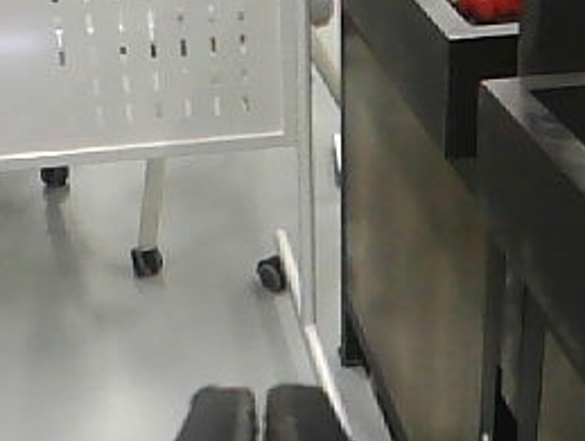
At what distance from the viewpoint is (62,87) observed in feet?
4.711

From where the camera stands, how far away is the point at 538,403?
0.841m

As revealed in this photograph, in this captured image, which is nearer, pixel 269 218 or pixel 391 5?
pixel 391 5

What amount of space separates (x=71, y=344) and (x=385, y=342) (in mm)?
607

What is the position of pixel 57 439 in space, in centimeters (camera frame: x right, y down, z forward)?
(-33.3, 31.0, 158.1)

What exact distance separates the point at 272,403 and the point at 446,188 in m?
0.962

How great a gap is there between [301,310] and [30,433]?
1.399ft

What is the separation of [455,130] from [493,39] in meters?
0.075

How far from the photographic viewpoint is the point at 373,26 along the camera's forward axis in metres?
1.083

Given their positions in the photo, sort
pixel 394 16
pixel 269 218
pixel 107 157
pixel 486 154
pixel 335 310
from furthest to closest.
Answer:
pixel 269 218, pixel 335 310, pixel 107 157, pixel 394 16, pixel 486 154

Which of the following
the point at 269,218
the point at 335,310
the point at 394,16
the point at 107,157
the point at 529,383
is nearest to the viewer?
the point at 529,383

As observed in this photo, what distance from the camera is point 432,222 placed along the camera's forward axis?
44.67 inches

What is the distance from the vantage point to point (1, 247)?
209.3cm

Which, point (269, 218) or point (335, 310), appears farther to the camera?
point (269, 218)

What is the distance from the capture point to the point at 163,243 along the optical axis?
2.086m

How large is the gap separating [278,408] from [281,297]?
70.71 inches

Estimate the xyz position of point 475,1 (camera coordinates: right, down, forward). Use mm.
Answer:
(173, -209, 1064)

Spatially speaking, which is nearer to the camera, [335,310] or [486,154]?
[486,154]

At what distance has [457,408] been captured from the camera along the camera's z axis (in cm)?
111.6

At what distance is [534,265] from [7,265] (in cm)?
150.6

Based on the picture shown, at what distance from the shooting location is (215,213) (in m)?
2.193

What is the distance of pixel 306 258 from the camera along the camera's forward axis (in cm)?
159.6

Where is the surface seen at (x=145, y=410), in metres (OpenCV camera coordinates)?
(-0.215, 0.278, 1.635)
